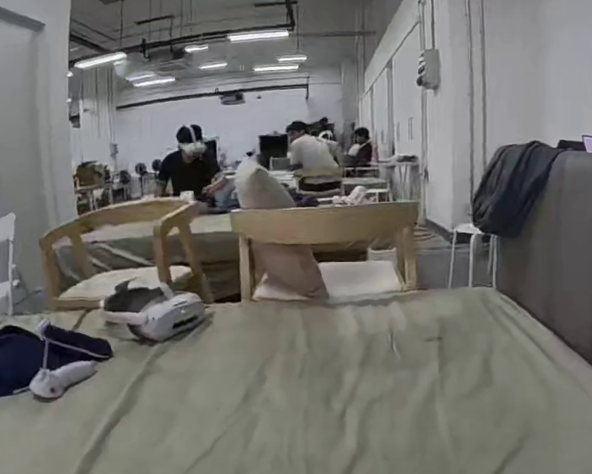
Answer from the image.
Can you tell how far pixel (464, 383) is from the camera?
60.9 centimetres

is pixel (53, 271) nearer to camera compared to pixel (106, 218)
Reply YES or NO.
YES

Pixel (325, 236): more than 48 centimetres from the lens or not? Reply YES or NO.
YES

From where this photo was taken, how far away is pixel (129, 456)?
50.4 centimetres

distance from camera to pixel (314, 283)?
116.6 centimetres

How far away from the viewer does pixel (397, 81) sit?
546.7 centimetres

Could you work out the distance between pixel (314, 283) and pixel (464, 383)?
60.6 centimetres

